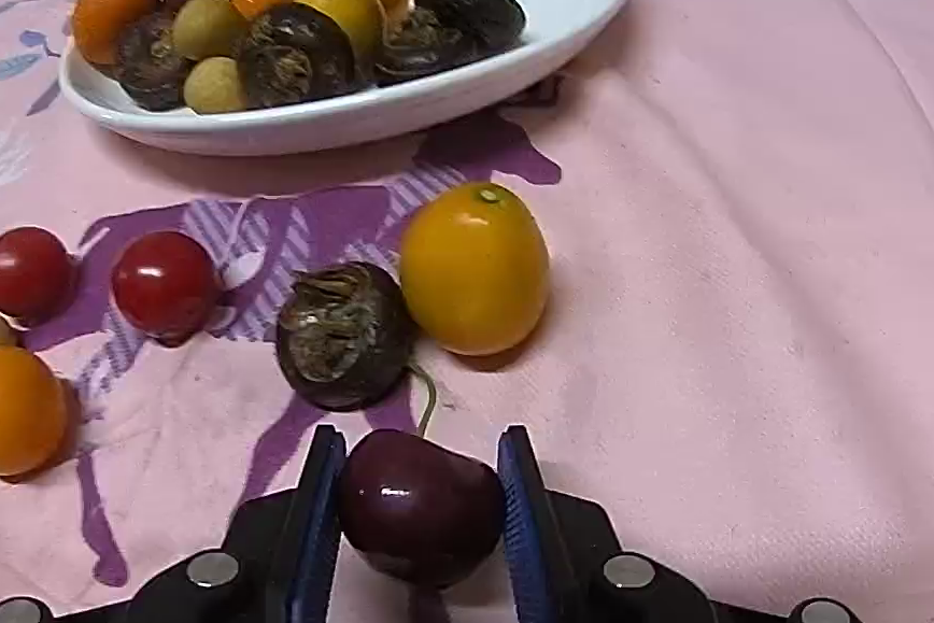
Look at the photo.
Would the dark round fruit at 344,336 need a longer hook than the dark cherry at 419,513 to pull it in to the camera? Yes.
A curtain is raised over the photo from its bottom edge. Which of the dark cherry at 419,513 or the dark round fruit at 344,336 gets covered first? The dark cherry.
